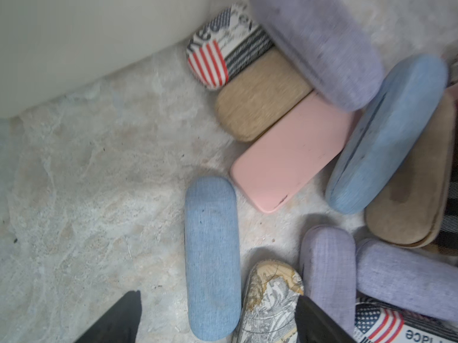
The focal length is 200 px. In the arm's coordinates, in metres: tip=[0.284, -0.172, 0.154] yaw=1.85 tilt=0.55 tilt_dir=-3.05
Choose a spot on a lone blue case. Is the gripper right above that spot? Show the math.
Lone blue case: pixel (211, 244)
Where the gripper would land: (208, 244)
Gap right in the picture: about 0.004 m
Gap up in the picture: about 0.000 m
Picture right, in the arm's axes = (cos(yaw), sin(yaw)) = (cos(1.85), sin(1.85)) = (-0.276, 0.961)
Picture up, in the arm's axes = (-sin(yaw), cos(yaw)) = (-0.961, -0.276)
Move = gap right * picture right + gap up * picture up = 0.004 * (-0.276, 0.961) + 0.000 * (-0.961, -0.276) = (-0.001, 0.004) m
New position = tip + move = (0.284, -0.172) + (-0.001, 0.004) = (0.283, -0.168) m
Length of the move = sqrt((-0.001)^2 + 0.004^2) = 0.004 m
Lined up (within 0.02 m)? 0.004 < 0.02, so yes
